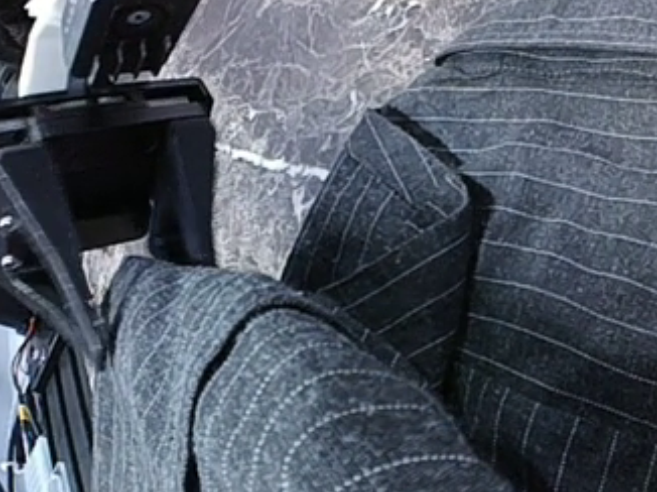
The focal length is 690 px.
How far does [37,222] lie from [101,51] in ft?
0.19

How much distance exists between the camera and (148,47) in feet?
0.73

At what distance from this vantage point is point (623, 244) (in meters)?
0.18

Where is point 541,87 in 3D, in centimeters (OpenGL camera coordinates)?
(7.0, 5.4, -22.1)

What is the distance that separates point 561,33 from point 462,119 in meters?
0.05

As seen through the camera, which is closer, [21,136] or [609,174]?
[609,174]

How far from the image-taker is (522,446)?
0.586 ft

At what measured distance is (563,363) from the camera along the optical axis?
178 millimetres

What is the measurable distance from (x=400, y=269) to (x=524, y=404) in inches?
2.18

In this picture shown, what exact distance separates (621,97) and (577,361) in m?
0.08

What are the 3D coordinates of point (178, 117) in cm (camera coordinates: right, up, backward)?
(-5.7, 4.9, -25.5)

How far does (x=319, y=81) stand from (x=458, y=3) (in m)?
0.09

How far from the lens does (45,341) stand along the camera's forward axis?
544mm

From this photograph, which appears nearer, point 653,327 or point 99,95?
point 653,327

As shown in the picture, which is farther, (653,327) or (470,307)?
(470,307)

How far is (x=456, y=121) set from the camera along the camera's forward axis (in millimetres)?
247

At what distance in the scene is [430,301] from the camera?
20.9cm

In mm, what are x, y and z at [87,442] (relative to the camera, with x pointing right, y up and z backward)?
(-163, -127, -430)

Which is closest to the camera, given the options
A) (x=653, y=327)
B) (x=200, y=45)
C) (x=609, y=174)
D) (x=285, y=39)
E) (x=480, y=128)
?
(x=653, y=327)

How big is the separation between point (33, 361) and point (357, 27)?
0.40 metres

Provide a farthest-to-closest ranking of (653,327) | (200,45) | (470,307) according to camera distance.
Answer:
(200,45) → (470,307) → (653,327)

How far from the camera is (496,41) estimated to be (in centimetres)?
24.0

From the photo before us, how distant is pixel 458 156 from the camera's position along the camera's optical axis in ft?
0.78
